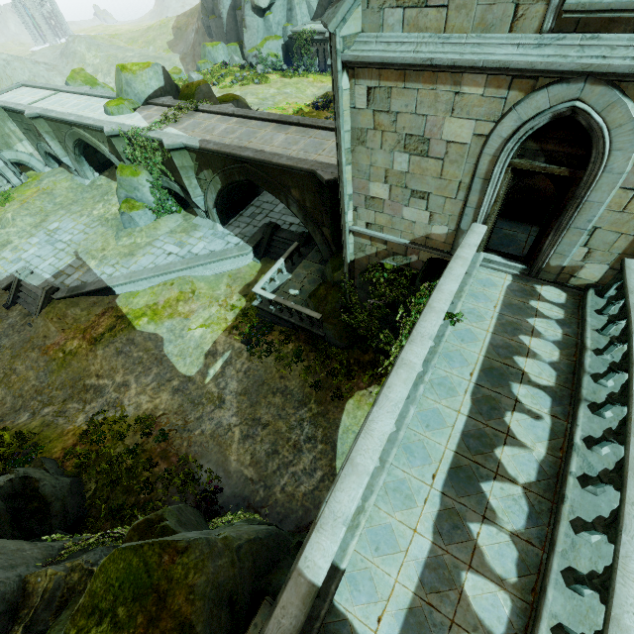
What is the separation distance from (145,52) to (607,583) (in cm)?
9156

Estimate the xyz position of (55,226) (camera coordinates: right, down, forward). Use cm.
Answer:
(-1792, -622, 2177)

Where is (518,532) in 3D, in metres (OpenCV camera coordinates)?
(3.12, 3.34, 4.91)

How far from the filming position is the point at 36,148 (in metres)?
26.1

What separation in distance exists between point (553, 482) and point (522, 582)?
157 centimetres

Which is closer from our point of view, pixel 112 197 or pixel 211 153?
pixel 211 153

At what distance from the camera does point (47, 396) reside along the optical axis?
50.2 feet

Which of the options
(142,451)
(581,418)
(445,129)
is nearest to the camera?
(581,418)

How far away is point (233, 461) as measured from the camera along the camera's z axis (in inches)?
488

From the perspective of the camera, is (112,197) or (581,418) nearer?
(581,418)

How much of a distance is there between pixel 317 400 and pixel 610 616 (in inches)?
401

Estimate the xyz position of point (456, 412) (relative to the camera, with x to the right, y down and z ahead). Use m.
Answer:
(2.66, 1.83, 6.05)

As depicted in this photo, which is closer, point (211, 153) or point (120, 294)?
point (211, 153)

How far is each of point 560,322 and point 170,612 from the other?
917 cm

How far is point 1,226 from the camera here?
22.6 meters

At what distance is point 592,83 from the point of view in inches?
208

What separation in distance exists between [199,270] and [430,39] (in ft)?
50.2

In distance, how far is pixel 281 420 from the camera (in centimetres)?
1291

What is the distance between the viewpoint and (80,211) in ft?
74.1

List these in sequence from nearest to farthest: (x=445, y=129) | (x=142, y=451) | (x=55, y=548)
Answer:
1. (x=445, y=129)
2. (x=55, y=548)
3. (x=142, y=451)

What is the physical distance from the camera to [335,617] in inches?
191

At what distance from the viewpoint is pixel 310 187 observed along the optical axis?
44.4ft

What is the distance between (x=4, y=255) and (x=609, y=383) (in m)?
29.7
